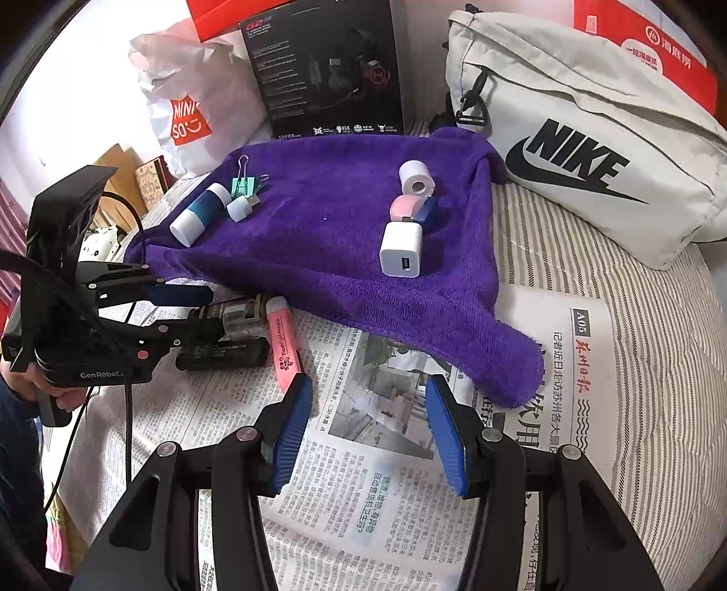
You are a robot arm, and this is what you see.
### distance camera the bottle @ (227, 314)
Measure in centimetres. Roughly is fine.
Approx. 19 cm.

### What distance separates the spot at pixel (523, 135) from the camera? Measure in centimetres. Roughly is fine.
Approx. 19 cm.

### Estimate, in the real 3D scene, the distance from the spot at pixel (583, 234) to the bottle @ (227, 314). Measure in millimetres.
Approx. 318 mm.

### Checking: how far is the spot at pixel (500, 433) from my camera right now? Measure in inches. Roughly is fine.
Approx. 3 in.

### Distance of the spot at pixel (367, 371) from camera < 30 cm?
Yep.

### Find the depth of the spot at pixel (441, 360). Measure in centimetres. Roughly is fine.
Approx. 16 cm.

